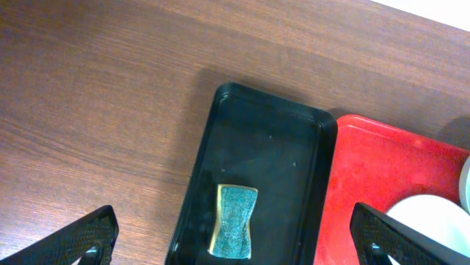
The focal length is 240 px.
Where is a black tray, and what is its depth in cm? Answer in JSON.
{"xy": [266, 148], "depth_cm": 36.7}
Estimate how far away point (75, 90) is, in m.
0.35
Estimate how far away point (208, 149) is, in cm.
35.5
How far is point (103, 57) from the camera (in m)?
0.36
